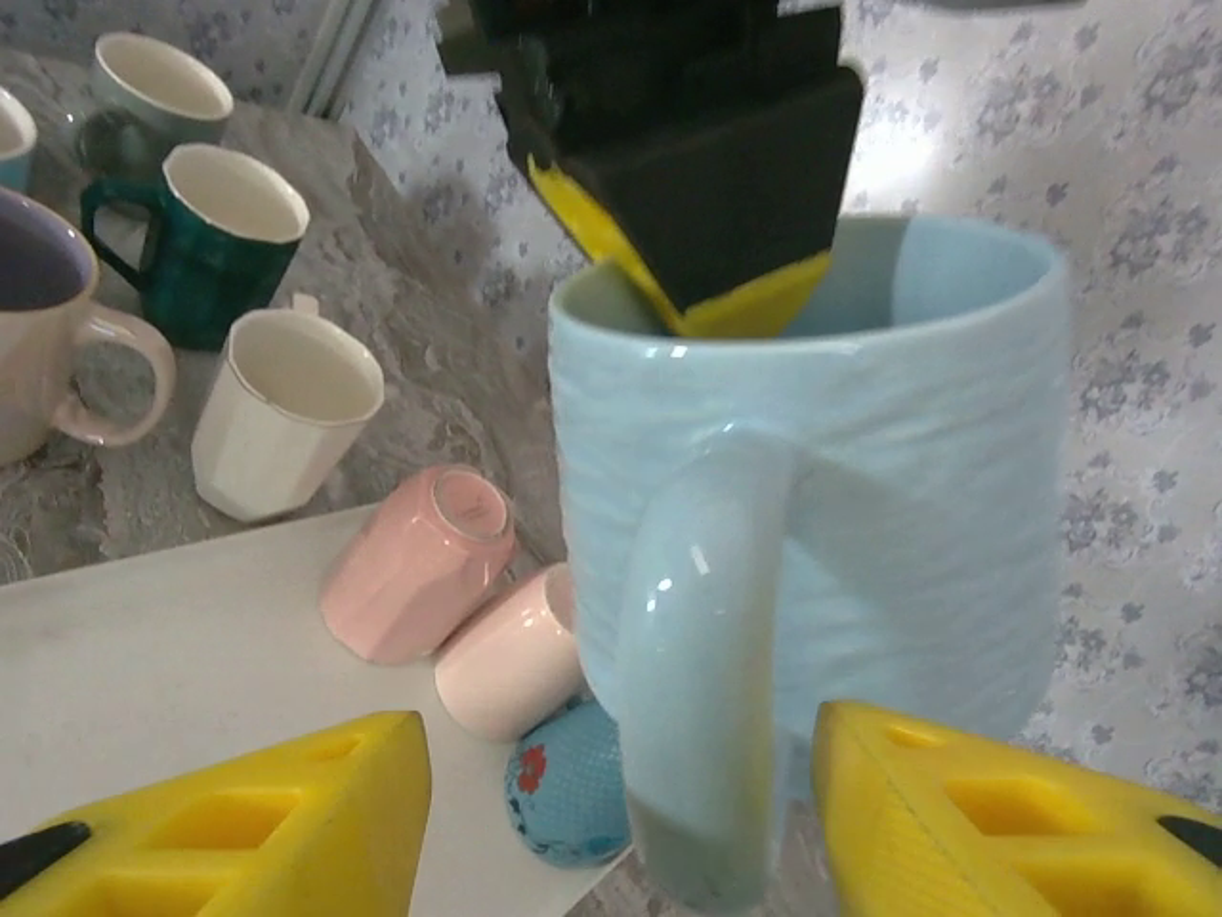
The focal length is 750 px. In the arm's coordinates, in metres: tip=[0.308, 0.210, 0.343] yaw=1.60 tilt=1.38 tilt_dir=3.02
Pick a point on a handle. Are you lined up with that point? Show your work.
Handle: at (697, 631)
Where the gripper would land, going straight down: (622, 741)
Offset right in the image ≈ -0.004 m
Offset up in the image ≈ 0.003 m
Image right, in the arm's axes = (cos(yaw), sin(yaw)) = (cos(1.60), sin(1.60)) = (-0.029, 1.000)
Image up, in the arm's axes = (-sin(yaw), cos(yaw)) = (-1.000, -0.029)
Move = offset right × image right + offset up × image up = -0.004 × (-0.029, 1.000) + 0.003 × (-1.000, -0.029) = (-0.003, -0.004) m
Goal = tip + move = (0.308, 0.210) + (-0.003, -0.004) = (0.305, 0.206) m
Distance to move = √((-0.003)² + (-0.004)²) = 0.005 m
Lined up (within 0.02 m)? 0.005 < 0.02, so yes
